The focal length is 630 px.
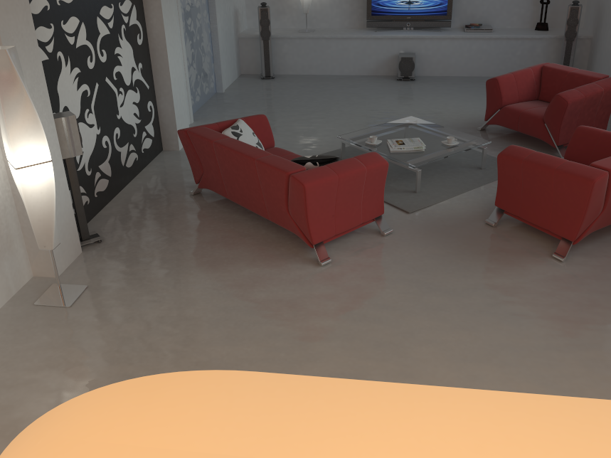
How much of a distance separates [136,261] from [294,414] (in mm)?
4197

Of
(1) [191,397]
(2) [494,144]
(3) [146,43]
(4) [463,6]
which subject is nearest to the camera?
(1) [191,397]

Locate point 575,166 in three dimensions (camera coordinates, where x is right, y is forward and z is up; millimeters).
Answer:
(2008, 4670, 469)

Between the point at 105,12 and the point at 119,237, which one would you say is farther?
the point at 105,12

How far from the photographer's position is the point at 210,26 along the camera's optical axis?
910cm

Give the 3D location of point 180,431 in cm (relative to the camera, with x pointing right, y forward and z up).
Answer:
(-20, 104, -33)

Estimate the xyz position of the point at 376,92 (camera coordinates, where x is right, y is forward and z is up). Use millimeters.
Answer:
(1057, 9316, 2033)

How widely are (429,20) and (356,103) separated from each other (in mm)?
2578

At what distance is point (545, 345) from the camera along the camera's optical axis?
3.93 meters

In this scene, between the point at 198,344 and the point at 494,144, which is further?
the point at 494,144

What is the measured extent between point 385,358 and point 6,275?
9.03 feet

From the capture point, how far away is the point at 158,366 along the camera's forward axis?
3876 millimetres

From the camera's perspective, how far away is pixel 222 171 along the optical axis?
5447 mm

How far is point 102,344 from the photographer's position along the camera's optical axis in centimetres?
409

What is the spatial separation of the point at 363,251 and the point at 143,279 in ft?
5.65

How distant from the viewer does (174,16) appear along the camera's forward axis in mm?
6935

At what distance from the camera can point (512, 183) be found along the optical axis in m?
5.18

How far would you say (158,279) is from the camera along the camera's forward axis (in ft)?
15.7

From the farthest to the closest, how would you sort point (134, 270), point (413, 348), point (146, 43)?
point (146, 43), point (134, 270), point (413, 348)

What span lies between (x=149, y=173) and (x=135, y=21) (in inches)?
61.2

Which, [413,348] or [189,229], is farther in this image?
[189,229]

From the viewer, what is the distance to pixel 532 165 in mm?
4900

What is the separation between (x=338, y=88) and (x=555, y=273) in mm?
5627
